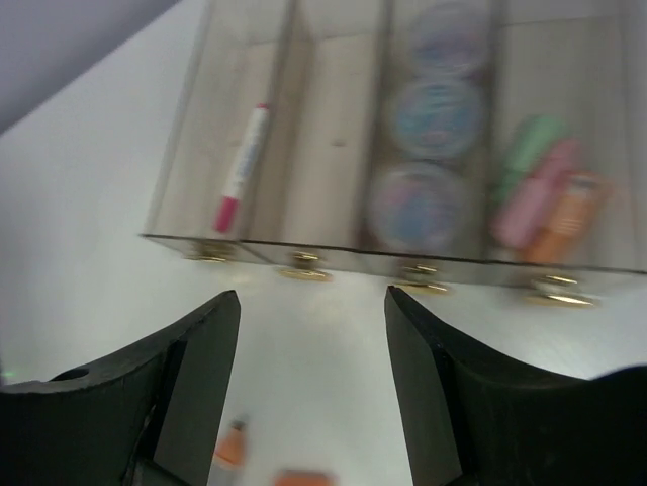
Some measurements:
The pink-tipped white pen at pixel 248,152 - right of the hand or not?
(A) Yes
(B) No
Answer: B
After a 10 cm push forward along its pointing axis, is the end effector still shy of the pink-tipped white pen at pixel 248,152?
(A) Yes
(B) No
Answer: A
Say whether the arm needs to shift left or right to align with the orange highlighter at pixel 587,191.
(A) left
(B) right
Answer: B
